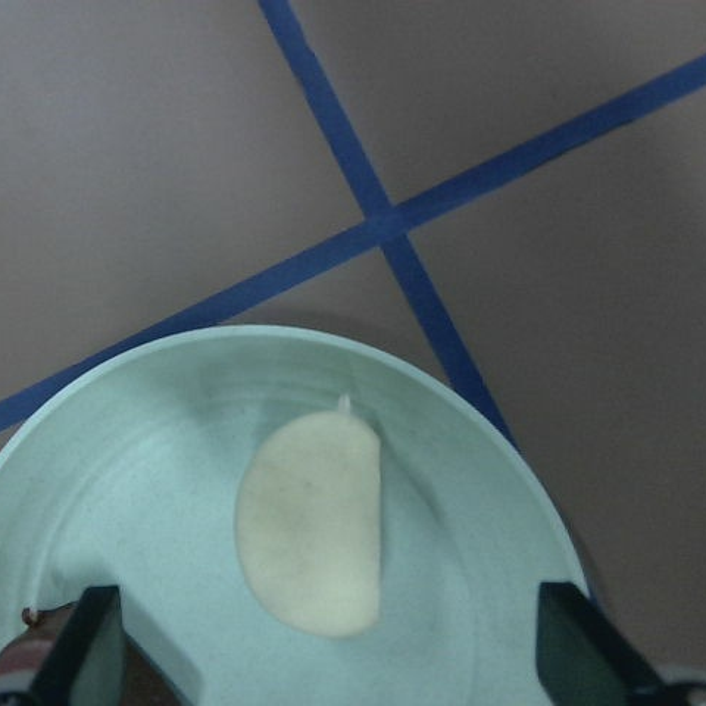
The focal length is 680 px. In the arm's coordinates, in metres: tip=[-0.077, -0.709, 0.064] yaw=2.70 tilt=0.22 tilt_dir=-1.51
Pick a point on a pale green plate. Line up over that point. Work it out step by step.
Pale green plate: pixel (112, 489)
Spot straight below the gripper: (327, 572)
Offset right in the picture ≈ -0.074 m
Offset up in the picture ≈ 0.019 m
Picture right, in the arm's axes = (cos(yaw), sin(yaw)) = (cos(2.70), sin(2.70)) = (-0.904, 0.427)
Picture up, in the arm's axes = (-sin(yaw), cos(yaw)) = (-0.427, -0.904)
Move = offset right * picture right + offset up * picture up = -0.074 * (-0.904, 0.427) + 0.019 * (-0.427, -0.904) = (0.059, -0.049) m
Target = tip + move = (-0.077, -0.709) + (0.059, -0.049) = (-0.018, -0.758) m
Length of the move = sqrt(0.059^2 + (-0.049)^2) = 0.077 m
Lined up already (within 0.02 m)? 0.077 >= 0.02, so no
